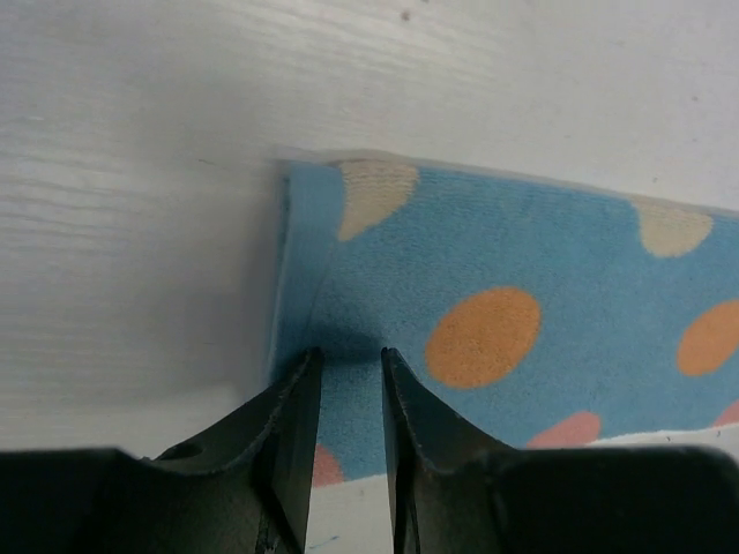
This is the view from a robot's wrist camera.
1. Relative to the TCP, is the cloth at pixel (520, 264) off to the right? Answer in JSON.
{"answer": true}
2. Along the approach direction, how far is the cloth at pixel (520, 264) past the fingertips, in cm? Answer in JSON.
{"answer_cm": 3.2}
